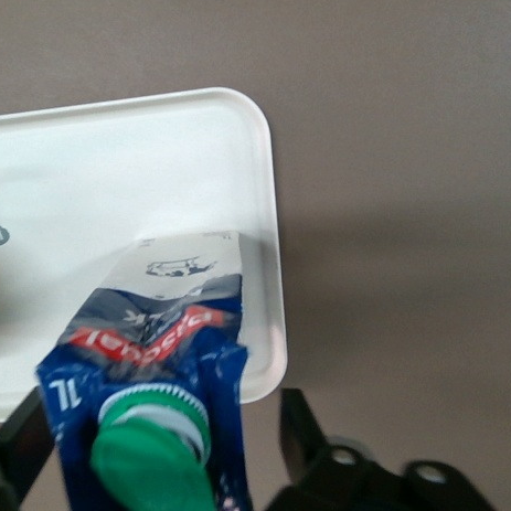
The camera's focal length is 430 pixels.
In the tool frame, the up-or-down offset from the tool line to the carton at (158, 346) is 36 mm up.
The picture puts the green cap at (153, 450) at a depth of 104 mm.
